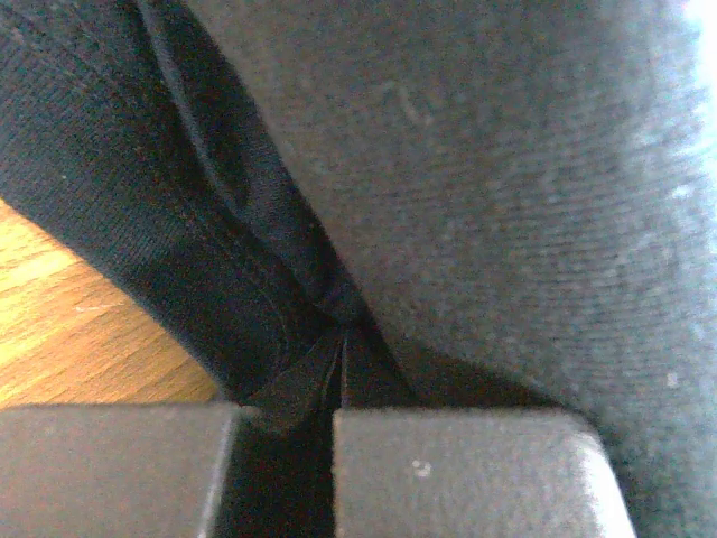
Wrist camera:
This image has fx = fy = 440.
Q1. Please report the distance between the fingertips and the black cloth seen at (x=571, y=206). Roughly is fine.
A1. 107 mm

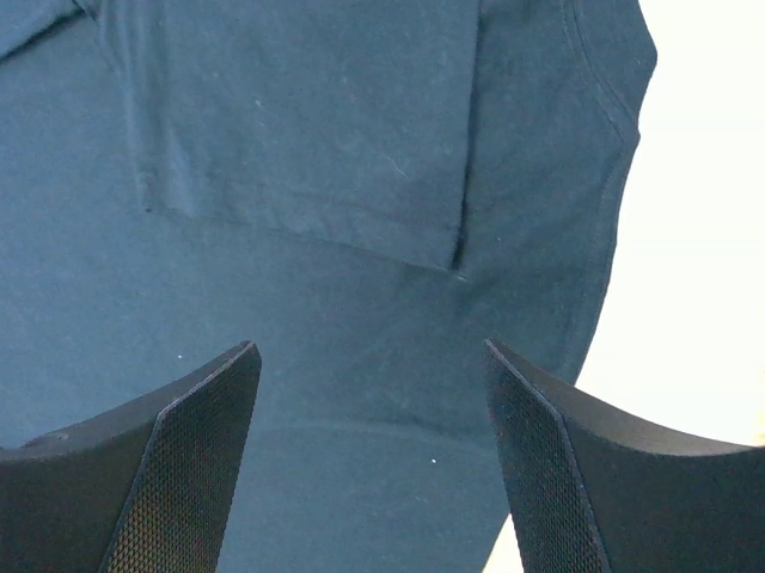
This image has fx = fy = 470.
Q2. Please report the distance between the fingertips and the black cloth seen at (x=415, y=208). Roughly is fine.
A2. 104 mm

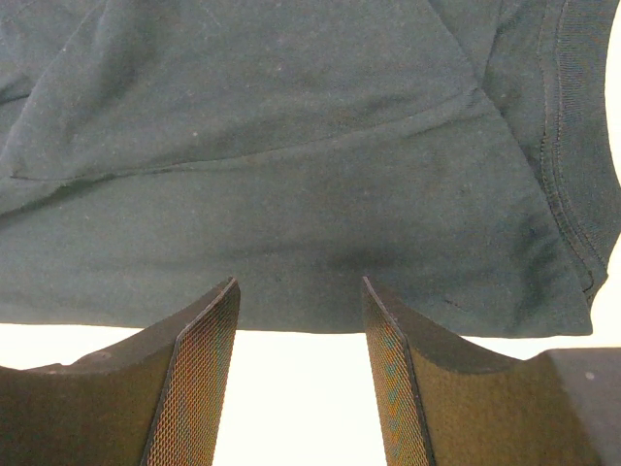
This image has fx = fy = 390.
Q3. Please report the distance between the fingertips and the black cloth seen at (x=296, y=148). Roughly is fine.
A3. 81 mm

